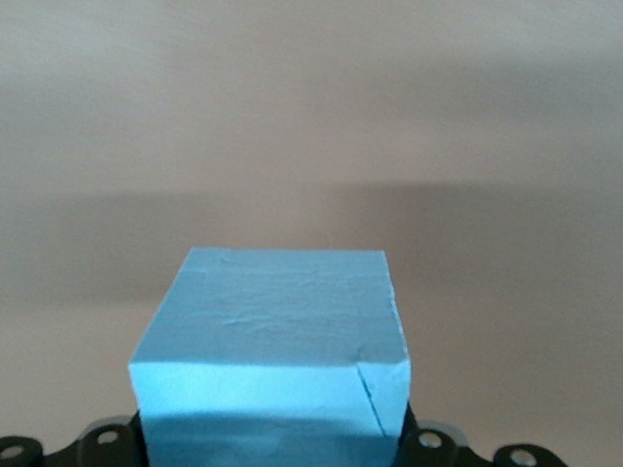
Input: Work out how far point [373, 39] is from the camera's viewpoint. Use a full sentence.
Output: Relative to the camera, point [373, 39] sits at a depth of 26.2 cm.
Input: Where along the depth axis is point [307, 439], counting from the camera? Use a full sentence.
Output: From the lens, point [307, 439] is about 11.9 cm away.
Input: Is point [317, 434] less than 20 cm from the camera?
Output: Yes
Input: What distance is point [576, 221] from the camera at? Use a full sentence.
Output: The estimated depth of point [576, 221] from the camera is 29.3 cm.
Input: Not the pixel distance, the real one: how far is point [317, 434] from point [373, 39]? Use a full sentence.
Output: The distance of point [317, 434] from point [373, 39] is about 21.1 cm.
